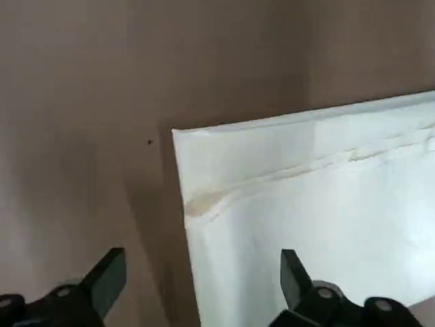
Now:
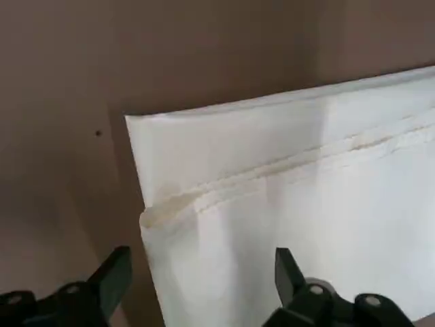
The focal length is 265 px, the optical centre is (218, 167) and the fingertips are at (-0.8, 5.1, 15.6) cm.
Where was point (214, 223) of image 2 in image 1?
[237, 216]
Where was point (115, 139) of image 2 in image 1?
[161, 147]
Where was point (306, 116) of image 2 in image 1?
[309, 133]
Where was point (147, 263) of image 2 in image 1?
[187, 246]
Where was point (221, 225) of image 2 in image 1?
[243, 217]
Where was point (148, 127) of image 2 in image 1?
[189, 139]
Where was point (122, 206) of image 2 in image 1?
[165, 200]
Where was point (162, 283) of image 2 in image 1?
[197, 263]
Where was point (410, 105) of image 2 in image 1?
[399, 126]
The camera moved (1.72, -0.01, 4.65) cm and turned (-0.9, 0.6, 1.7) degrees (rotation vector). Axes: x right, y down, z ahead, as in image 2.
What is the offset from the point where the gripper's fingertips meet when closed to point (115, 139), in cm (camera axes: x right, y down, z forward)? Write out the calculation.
Same point in image 1: (161, 147)
Lens distortion: small
Without the rotation = (161, 147) rotated by (0.9, -0.6, -1.7) degrees = (157, 145)
Parallax in x = 157 - 115 = 42 px
Pixels from centre = 157 - 218 = -61 px
Depth = (focal length * move right - pixels from centre * move ahead) / parallax = (265 * 1.72 - (-61) * 4.65) / 42 = (455.8 - (-283.65)) / 42 = 739.45 / 42 = 17.6 cm
Right of the camera = (x - centre x) * depth / focal length = (115 - 218) * 17.6 / 265 = -6.8 cm
Down from the camera = (y - centre y) * depth / focal length = (139 - 167) * 17.6 / 265 = -1.9 cm
From the fingertips = (right, down, depth) - fingertips = (-6.8, -1.9, 17.6) - (-0.8, 5.1, 15.6) = (-6.0, -7.0, 2.0) cm
Would closing now pinch that exact spot? no
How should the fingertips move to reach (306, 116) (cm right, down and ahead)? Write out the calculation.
Same point in image 1: (309, 133)
Lens distortion: small
Without the rotation = (309, 133) rotated by (0.9, -0.6, -1.7) degrees = (305, 126)
Parallax in y = 126 - 116 = 10 px
Pixels from centre = 126 - 167 = -41 px
Depth = (focal length * move down - pixels from centre * move ahead) / parallax = (265 * (-0.01) - (-41) * 4.65) / 10 = (-2.65 - (-190.65)) / 10 = 188 / 10 = 18.8 cm
Right of the camera = (x - centre x) * depth / focal length = (306 - 218) * 18.8 / 265 = 6.2 cm
Down from the camera = (y - centre y) * depth / focal length = (116 - 167) * 18.8 / 265 = -3.6 cm
From the fingertips = (right, down, depth) - fingertips = (6.2, -3.6, 18.8) - (-0.8, 5.1, 15.6) = (7.0, -8.7, 3.2) cm
Would closing now pinch that exact spot? no
